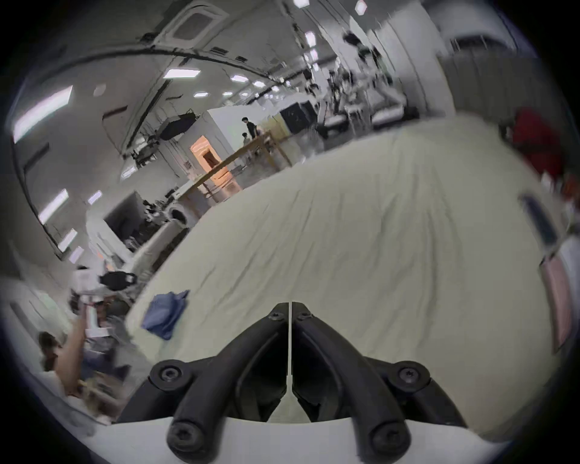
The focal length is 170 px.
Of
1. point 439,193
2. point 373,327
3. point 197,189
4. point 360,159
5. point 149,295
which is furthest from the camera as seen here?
point 197,189

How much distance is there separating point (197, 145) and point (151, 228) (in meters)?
4.07

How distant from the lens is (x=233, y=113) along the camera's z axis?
6311mm

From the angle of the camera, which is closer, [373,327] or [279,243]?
[373,327]

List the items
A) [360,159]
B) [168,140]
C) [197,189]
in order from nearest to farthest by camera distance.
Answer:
[360,159], [197,189], [168,140]

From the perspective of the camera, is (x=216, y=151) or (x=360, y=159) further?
(x=216, y=151)

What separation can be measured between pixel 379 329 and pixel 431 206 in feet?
0.88

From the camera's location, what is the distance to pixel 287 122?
6.59 metres

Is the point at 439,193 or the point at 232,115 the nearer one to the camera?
the point at 439,193

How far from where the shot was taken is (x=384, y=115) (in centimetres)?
162.9

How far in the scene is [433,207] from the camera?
0.27 metres

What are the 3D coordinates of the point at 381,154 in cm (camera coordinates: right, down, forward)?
(34.9, -29.7, 55.4)

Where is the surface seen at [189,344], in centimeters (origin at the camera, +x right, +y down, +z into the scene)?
(-24.5, 27.4, 31.0)

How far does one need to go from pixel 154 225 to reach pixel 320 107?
20.283ft

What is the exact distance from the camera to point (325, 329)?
0.254ft

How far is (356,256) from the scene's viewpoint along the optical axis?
297 millimetres

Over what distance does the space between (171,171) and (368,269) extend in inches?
342.59

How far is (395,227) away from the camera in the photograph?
0.968 feet

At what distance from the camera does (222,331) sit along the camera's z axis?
1.003 ft

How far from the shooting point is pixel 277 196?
0.75 m

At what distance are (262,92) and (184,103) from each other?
11.661 feet

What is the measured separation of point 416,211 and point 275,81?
8.36 m

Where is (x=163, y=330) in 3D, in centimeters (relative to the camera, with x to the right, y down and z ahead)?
(-39.1, 30.2, 37.5)
